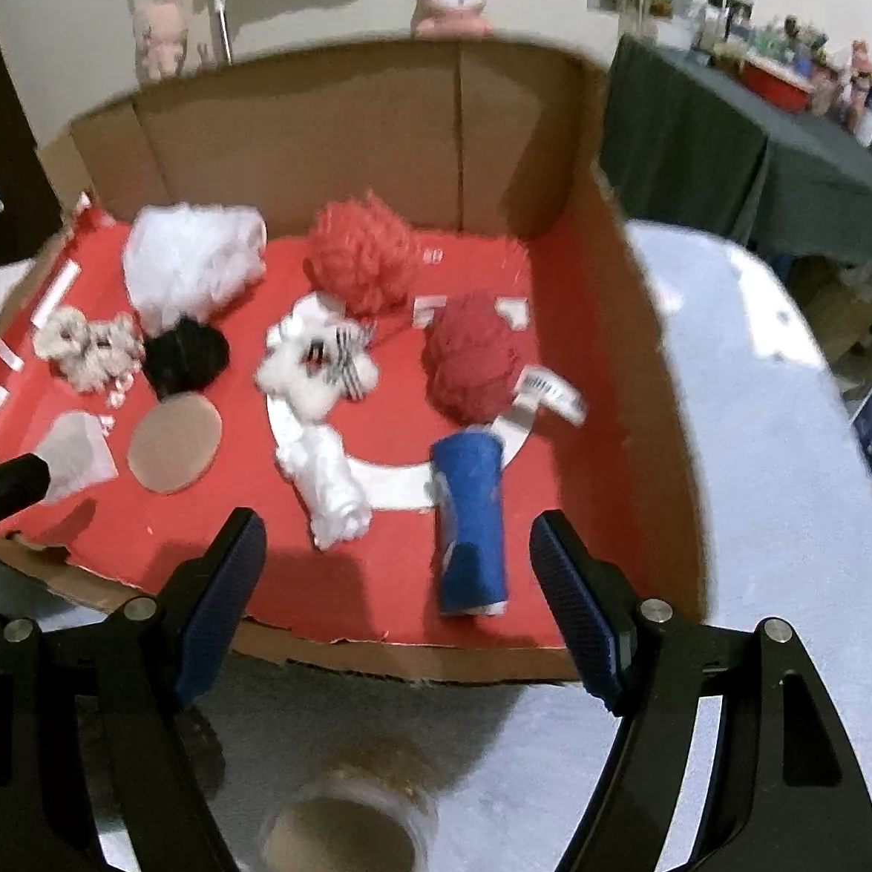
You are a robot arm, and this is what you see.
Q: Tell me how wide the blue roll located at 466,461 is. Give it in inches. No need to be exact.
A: 1 inch
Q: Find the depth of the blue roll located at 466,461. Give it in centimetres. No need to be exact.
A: 18 centimetres
